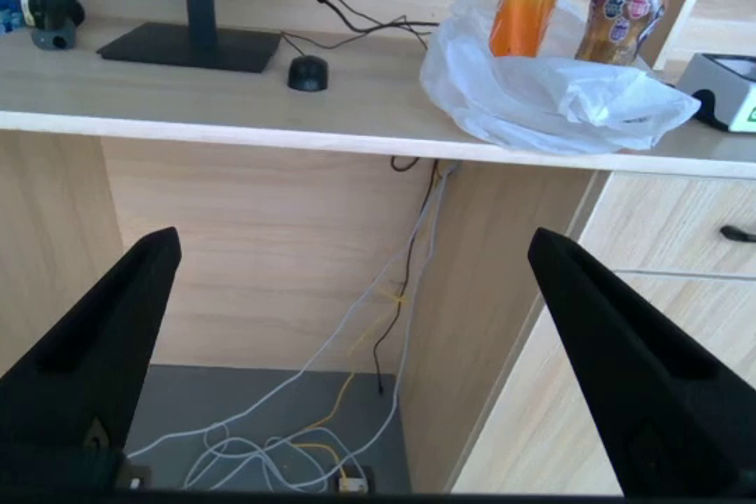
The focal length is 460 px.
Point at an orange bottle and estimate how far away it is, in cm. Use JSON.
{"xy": [522, 37], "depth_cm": 51.6}
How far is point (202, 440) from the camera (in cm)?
119.6
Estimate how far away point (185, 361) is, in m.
1.377
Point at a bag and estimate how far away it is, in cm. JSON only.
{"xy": [553, 104], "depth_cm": 37.8}
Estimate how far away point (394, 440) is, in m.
1.214
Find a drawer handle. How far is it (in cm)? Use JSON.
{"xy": [731, 231], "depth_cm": 52.4}
